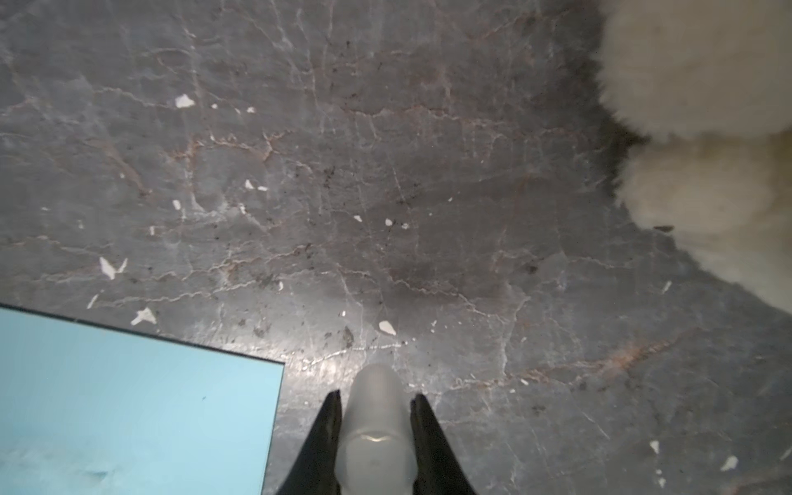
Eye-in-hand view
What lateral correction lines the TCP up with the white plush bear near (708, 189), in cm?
Right 11.4 cm
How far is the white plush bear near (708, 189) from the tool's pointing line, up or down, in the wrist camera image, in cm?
Up 6.1 cm
